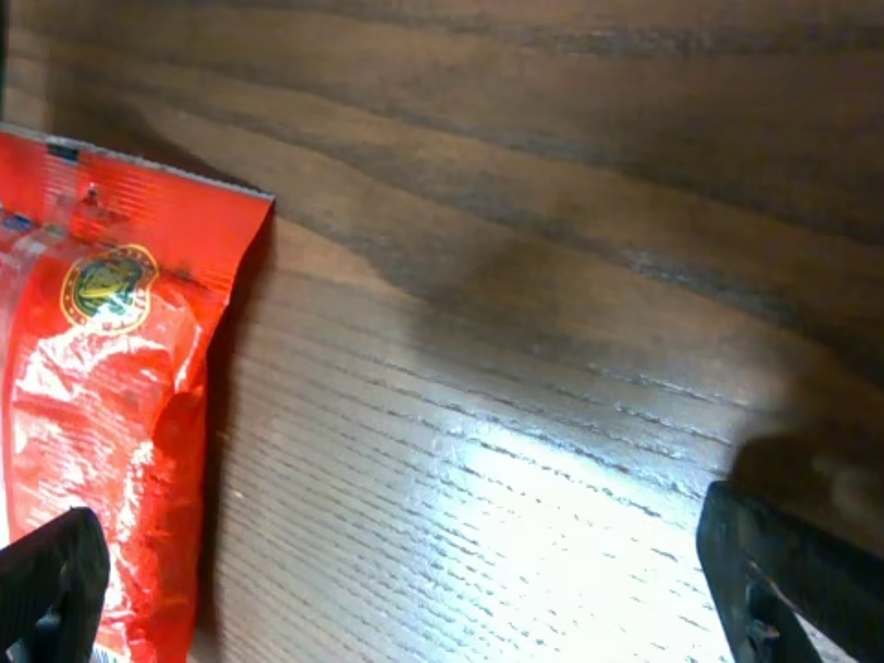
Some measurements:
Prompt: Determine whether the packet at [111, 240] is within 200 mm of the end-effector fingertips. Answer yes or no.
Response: Yes.

